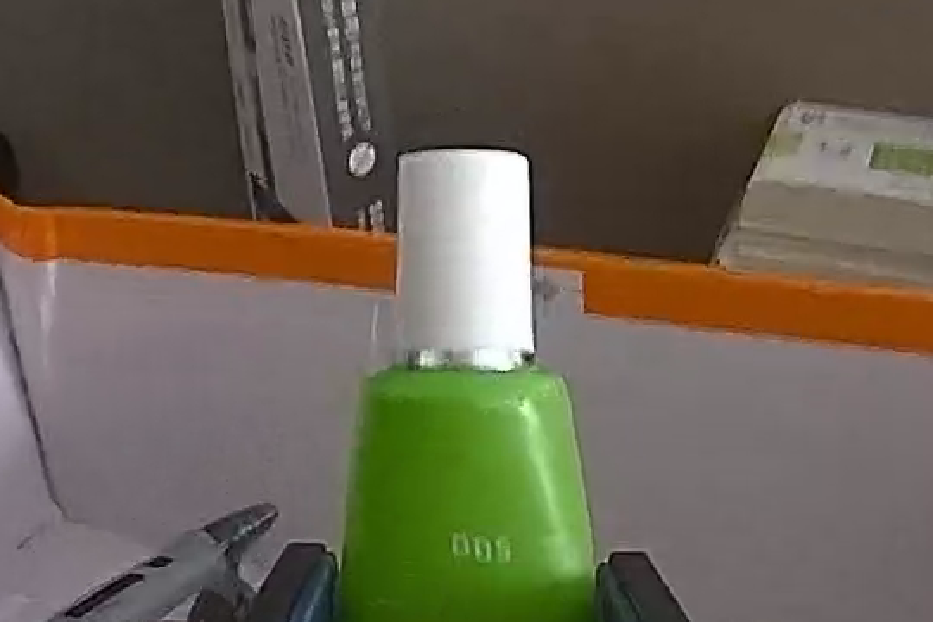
**What would a ruler say the white cap at (x=465, y=256) is, lengthwise? Tell me briefly.**
2.2 centimetres or so.

**how wide the white cap at (x=465, y=256) is? Answer in a sentence.**
That'd be about 1.4 centimetres.

**What's the distance to the white cap at (x=465, y=256) from the camera position? Tell me briefly.**
Depth: 13.6 centimetres.

